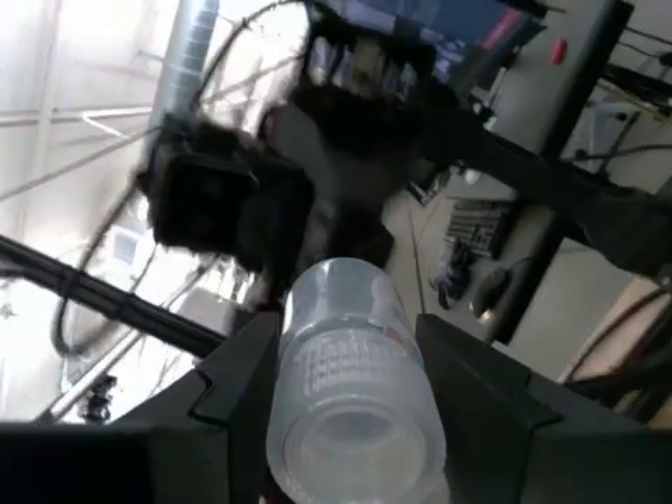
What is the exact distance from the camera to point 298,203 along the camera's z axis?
21.2cm

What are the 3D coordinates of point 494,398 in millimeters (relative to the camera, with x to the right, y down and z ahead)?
(23, 22, 68)

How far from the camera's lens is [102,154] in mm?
3387

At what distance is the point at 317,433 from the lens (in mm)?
77

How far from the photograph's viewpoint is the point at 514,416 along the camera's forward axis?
0.208 feet

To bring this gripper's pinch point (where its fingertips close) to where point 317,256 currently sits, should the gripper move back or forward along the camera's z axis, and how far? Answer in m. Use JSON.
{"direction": "forward", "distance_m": 0.089}

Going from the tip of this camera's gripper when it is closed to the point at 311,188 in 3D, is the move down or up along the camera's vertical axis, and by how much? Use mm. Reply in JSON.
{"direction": "up", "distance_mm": 46}

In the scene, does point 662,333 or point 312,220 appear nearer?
point 312,220

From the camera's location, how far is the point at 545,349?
2.419m

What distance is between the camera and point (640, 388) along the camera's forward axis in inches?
22.20

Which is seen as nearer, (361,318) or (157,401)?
(157,401)

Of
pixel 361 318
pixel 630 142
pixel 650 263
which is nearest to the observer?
pixel 361 318

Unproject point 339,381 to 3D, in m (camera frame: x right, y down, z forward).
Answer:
(0.000, 0.022, 0.077)

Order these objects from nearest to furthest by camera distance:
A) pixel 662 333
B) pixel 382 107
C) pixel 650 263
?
pixel 382 107
pixel 650 263
pixel 662 333

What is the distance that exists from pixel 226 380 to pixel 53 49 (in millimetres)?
3265

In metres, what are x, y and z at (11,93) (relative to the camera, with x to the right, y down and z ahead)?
(-1.834, -0.900, 2.419)

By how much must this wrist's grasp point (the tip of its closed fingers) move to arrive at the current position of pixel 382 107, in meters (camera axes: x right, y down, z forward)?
(0.015, -0.075, 0.066)

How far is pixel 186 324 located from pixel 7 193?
2753 mm

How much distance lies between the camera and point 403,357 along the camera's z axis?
84 mm

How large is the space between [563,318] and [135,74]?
3.357 metres

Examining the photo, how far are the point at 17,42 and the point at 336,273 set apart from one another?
3062mm

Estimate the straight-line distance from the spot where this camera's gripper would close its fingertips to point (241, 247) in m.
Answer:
0.127

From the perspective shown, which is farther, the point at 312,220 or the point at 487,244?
the point at 487,244

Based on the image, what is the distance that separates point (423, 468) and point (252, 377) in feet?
0.111

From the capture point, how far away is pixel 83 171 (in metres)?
3.242

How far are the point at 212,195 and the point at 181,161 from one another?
21 mm

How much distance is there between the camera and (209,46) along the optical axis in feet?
11.954
